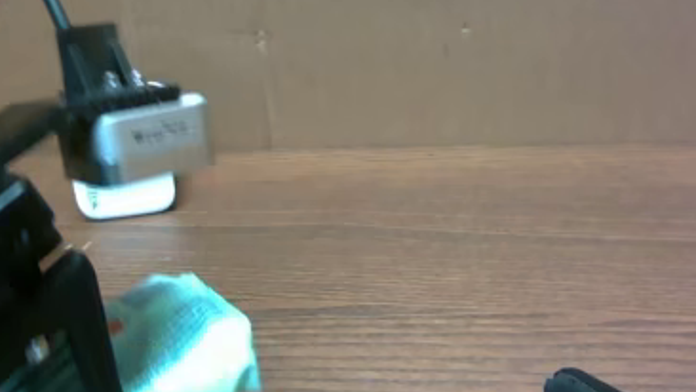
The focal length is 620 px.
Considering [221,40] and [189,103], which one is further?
[221,40]

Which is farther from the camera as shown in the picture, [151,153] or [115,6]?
[115,6]

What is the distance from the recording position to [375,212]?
522 mm

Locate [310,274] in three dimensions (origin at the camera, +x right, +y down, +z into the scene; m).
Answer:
(-0.028, 0.056, 0.445)

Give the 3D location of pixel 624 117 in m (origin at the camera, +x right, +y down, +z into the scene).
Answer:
(0.244, -0.072, 0.596)

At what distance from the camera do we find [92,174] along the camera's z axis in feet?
0.593

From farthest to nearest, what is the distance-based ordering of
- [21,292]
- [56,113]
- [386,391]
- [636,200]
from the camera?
[636,200]
[386,391]
[56,113]
[21,292]

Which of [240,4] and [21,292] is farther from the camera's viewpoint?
[240,4]

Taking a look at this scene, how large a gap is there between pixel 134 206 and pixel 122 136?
0.370 metres

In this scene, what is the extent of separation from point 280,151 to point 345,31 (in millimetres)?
141

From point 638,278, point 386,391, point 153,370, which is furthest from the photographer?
point 638,278

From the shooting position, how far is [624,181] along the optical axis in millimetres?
547

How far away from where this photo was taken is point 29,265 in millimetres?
149

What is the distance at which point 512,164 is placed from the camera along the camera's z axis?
58.3cm

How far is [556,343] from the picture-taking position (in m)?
0.378

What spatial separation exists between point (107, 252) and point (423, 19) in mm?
346

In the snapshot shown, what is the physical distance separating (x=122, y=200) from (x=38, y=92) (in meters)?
0.242

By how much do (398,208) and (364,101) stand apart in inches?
5.45

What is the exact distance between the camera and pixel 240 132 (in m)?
0.647

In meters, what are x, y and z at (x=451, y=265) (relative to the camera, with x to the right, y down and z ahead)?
(0.070, 0.048, 0.451)

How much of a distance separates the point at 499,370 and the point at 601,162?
0.934 feet

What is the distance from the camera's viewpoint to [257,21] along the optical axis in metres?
0.588

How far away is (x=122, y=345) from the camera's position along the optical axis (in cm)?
21.6
